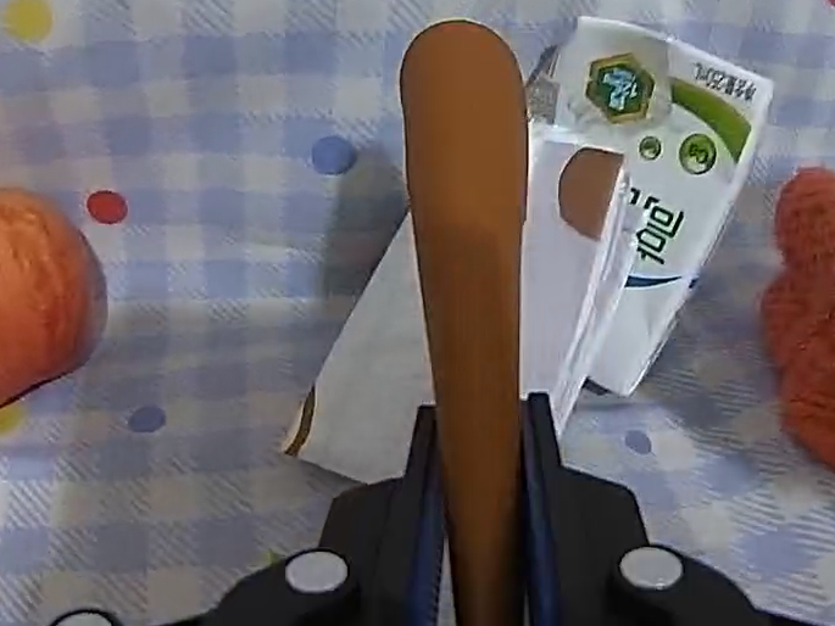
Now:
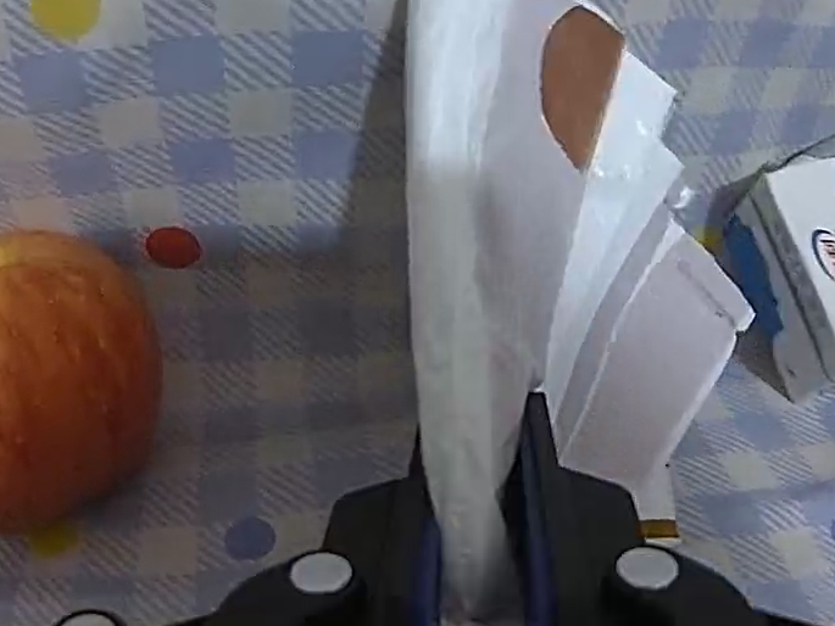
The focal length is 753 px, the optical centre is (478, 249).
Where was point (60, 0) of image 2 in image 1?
[26, 15]
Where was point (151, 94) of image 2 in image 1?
[89, 84]
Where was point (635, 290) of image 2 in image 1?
hidden
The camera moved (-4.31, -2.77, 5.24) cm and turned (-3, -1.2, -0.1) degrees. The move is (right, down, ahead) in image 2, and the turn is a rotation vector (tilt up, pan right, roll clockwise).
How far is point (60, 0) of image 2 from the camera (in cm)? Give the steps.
Match in image 1: (26, 15)
Lens distortion: too large to triangulate
Estimated depth ≈ 12.7 cm
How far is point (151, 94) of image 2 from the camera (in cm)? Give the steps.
Match in image 1: (89, 84)
Lens distortion: too large to triangulate
Estimated depth ≈ 15.0 cm
